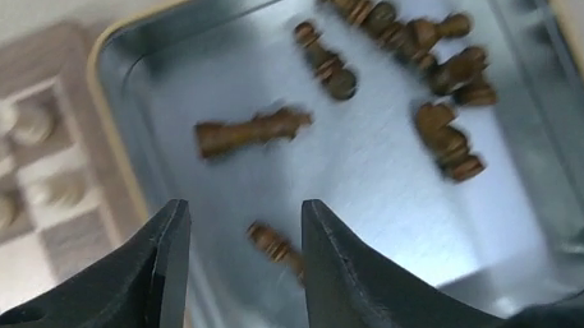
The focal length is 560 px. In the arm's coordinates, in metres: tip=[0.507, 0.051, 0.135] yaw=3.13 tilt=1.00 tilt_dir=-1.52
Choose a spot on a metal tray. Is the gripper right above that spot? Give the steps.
Metal tray: at (532, 235)
Going straight down, the gripper lands at: (270, 211)
Gap right in the image ≈ 0.122 m
Gap up in the image ≈ -0.012 m
Image right, in the arm's axes = (cos(yaw), sin(yaw)) = (cos(3.13), sin(3.13)) = (-1.000, 0.012)
Image up, in the arm's axes = (-sin(yaw), cos(yaw)) = (-0.012, -1.000)
Move = gap right × image right + gap up × image up = 0.122 × (-1.000, 0.012) + (-0.012) × (-0.012, -1.000) = (-0.122, 0.013) m
Target = tip + move = (0.507, 0.051) + (-0.122, 0.013) = (0.385, 0.064) m
Distance to move = √((-0.122)² + 0.013²) = 0.123 m
Lined up (within 0.02 m)? 0.123 ≥ 0.02, so no
